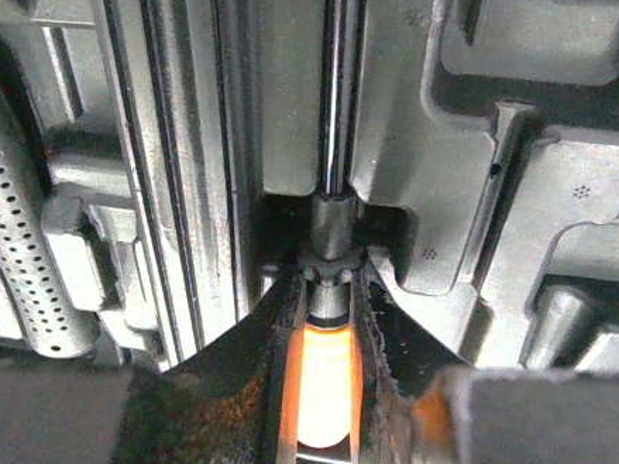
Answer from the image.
what is distance of the point at (33, 61) to the camera
[A] 55.1 centimeters
[B] 5.5 centimeters
[C] 25.6 centimeters
[D] 11.9 centimeters
Answer: [D] 11.9 centimeters
Which one is more in the foreground, the point at (137, 129) or the point at (131, 210)?
[A] the point at (131, 210)
[B] the point at (137, 129)
Answer: [B] the point at (137, 129)
Say the depth of the point at (33, 6).
[A] 4.9 centimeters
[B] 10.2 centimeters
Answer: [B] 10.2 centimeters
Looking at this photo, would you say the point at (356, 78) is nearer to the camera than the point at (97, 303)?
[A] Yes
[B] No
Answer: [A] Yes
Can you tell how far the point at (387, 172) is from the camera?
[A] 23.8 centimeters
[B] 12.3 centimeters
Answer: [B] 12.3 centimeters
Please determine how far apart the point at (356, 78) and the point at (33, 61) are.
[A] 7.0 centimeters
[B] 3.3 centimeters
Answer: [A] 7.0 centimeters
Please give distance of the point at (131, 210) from the point at (97, 303).
[A] 4.2 centimeters
[B] 2.7 centimeters
Answer: [A] 4.2 centimeters
